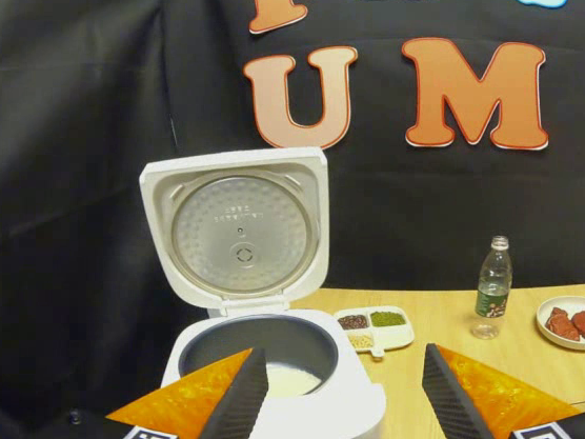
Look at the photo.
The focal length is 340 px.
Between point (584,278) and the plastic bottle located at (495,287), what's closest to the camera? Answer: plastic bottle located at (495,287)
